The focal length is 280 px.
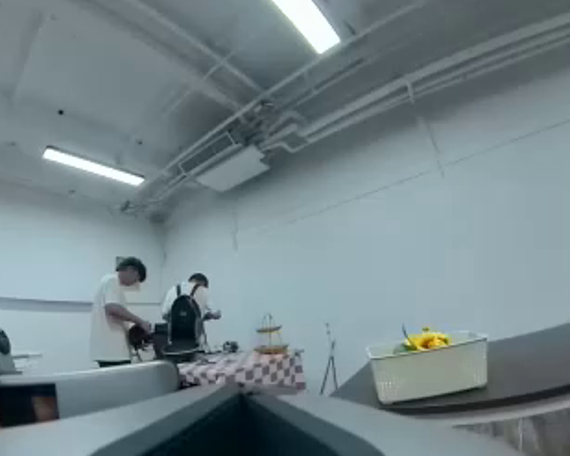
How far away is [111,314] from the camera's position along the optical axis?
1772 mm

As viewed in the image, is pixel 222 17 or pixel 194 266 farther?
pixel 194 266

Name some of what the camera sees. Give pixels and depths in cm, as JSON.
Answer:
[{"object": "basket", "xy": [430, 370], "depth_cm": 67.8}]

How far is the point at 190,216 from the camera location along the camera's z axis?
13.666 feet

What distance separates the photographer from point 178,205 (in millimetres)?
4372

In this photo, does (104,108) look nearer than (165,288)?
Yes

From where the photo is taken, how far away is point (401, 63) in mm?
2495

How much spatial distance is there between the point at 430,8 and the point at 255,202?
8.923ft

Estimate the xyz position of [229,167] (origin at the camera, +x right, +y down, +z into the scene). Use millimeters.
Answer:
(-606, -685, 3038)

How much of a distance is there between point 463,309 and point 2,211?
4.936 meters

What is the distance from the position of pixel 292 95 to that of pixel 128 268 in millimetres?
2247

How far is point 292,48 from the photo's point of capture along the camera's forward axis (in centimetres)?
250.6

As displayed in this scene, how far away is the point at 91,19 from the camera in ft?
4.929

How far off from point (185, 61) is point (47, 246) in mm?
2830

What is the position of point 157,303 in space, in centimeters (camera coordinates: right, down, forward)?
(-200.1, 120.3, 402.9)

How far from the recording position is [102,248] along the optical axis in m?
3.484

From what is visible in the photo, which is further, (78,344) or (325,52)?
(78,344)

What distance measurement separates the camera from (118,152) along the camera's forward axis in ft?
9.805
